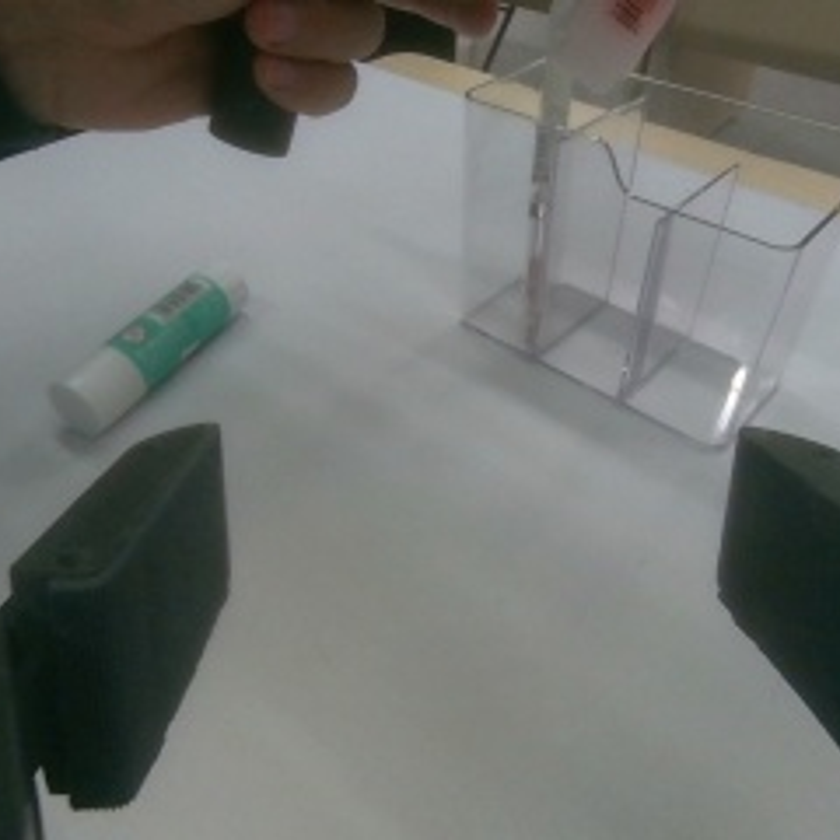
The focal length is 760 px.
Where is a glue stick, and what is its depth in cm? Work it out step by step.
Pixel: (148, 348)
Endpoints: (63, 423), (232, 282)
Apparent size = sqrt((232 - 63)**2 + (423 - 282)**2) = 220 px
True size ~ 9.3 cm
Depth = focal length * true size / apparent size = 760 * 9.3 / 220 = 32.1 cm
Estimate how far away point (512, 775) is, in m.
0.199
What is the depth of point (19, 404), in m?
0.309
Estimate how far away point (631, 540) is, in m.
0.254
